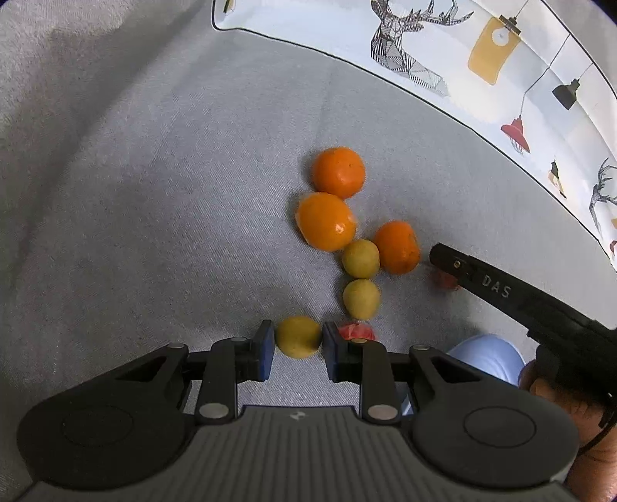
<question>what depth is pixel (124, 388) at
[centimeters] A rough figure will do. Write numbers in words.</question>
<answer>six centimetres</answer>
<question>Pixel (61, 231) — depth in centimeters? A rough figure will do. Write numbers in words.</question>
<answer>fifteen centimetres</answer>
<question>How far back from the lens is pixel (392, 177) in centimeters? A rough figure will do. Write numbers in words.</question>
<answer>twenty-four centimetres</answer>
